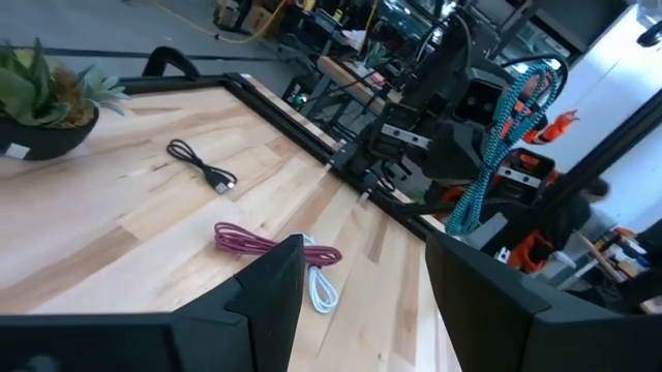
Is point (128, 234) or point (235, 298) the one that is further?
point (128, 234)

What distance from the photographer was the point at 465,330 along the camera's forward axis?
0.080 metres

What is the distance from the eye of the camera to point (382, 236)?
0.676m

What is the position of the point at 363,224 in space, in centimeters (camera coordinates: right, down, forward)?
(5.8, 7.0, 66.5)

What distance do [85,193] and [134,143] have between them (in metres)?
0.122

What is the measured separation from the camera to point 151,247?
345 mm

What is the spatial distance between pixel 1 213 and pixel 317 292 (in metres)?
0.320

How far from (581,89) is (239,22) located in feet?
13.487

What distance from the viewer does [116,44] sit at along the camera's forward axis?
7.527 ft

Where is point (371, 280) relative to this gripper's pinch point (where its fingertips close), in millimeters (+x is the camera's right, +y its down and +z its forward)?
(50, 128, 429)

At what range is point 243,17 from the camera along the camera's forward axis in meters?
4.320

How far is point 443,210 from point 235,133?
47.4cm

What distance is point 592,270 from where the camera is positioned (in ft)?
11.416

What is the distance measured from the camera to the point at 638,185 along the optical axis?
3.345 m

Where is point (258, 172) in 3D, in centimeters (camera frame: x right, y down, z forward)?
(-13.2, -3.0, 58.0)

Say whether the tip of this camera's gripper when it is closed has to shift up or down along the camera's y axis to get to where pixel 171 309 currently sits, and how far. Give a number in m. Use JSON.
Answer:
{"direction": "down", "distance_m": 0.093}

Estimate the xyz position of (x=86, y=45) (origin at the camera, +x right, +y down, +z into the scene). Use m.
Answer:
(-1.550, -0.897, 2.069)

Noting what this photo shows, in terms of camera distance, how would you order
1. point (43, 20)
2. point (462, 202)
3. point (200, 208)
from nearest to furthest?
point (462, 202)
point (200, 208)
point (43, 20)

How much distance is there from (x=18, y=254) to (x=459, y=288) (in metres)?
0.342

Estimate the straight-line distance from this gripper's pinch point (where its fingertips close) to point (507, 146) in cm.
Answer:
20.5

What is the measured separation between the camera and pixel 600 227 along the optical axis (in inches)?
138.91

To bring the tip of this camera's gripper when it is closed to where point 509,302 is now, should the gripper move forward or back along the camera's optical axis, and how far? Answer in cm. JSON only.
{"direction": "back", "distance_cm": 4.6}

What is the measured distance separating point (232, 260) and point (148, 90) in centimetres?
35.6

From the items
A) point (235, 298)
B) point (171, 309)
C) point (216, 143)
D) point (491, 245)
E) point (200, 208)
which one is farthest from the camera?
point (491, 245)

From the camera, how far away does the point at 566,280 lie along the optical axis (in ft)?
11.747

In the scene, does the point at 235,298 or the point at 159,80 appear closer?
the point at 235,298

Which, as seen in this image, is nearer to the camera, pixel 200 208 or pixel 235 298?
pixel 235 298
